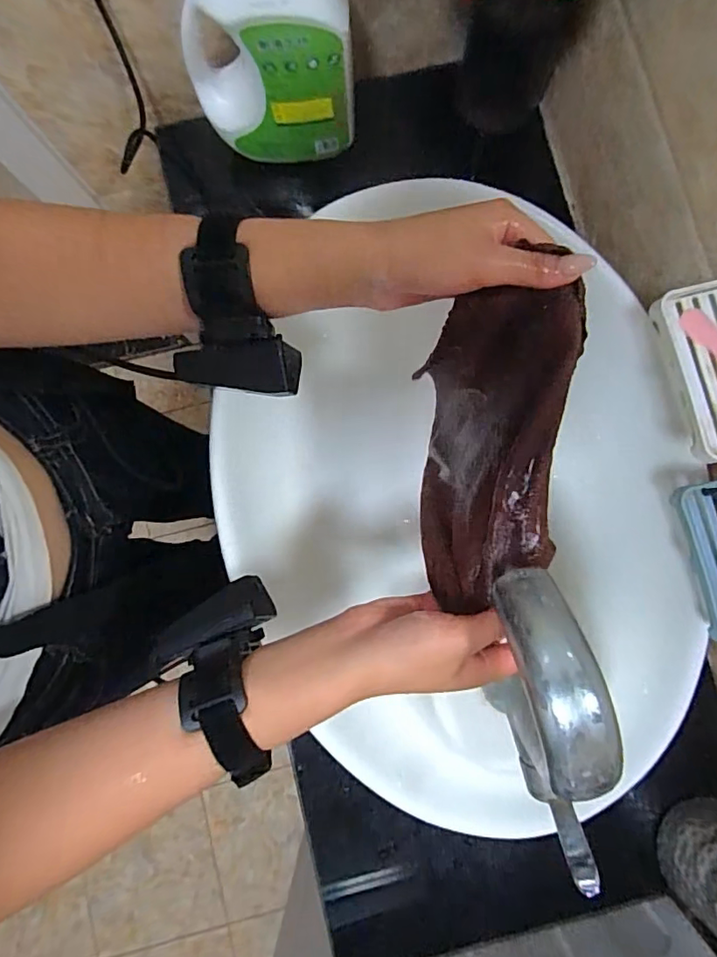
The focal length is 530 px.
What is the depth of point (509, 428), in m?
0.358
